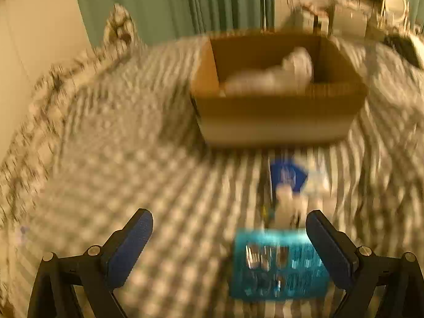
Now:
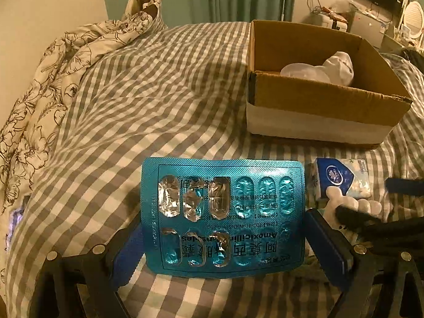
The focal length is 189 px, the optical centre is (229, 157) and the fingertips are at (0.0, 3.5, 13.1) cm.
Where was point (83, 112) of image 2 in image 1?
[72, 141]
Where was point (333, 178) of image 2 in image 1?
[285, 180]
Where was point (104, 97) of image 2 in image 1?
[87, 125]
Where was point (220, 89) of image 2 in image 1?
[185, 107]
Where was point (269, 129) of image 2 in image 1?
[224, 141]
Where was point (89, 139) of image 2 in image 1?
[77, 164]
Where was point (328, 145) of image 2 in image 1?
[288, 146]
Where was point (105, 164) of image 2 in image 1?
[91, 185]
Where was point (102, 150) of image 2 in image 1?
[88, 173]
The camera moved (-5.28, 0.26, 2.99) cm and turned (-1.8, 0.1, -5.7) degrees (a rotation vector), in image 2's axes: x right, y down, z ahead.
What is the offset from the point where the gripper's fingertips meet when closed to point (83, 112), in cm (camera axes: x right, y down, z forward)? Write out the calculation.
Same point in image 1: (72, 141)
Lens distortion: too large to triangulate
Depth ≈ 21.6 cm
Right of the camera ≈ -21.8 cm
Down from the camera ≈ -6.8 cm
Offset = (right, down, depth) - fingertips = (-21.8, -6.8, 21.6) - (0.0, 3.5, 13.1) = (-21.8, -10.3, 8.5) cm
Would the fingertips close on that exact spot? no
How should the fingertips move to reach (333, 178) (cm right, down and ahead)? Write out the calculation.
Same point in image 1: (285, 180)
Lens distortion: too large to triangulate
Depth ≈ 19.1 cm
Right of the camera ≈ 11.8 cm
Down from the camera ≈ 2.4 cm
Offset = (right, down, depth) - fingertips = (11.8, 2.4, 19.1) - (0.0, 3.5, 13.1) = (11.8, -1.1, 6.0) cm
Would the fingertips close on that exact spot? no
